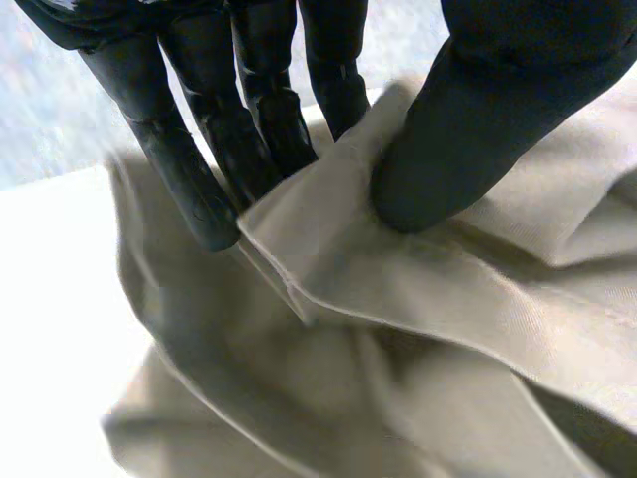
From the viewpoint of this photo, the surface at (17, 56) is 54 centimeters away.
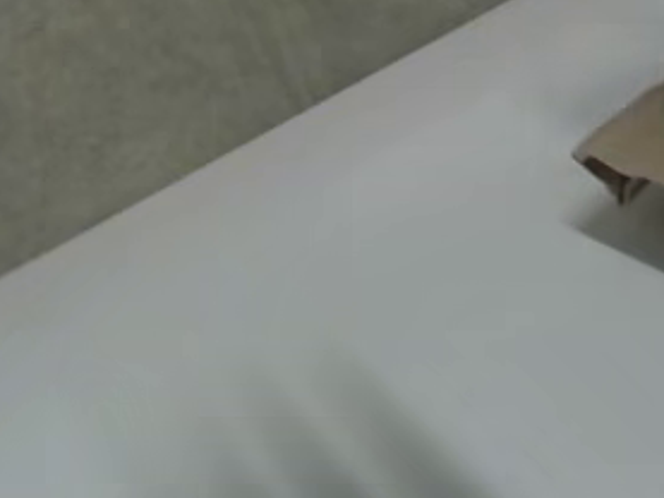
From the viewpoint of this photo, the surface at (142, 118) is 67 centimeters away.
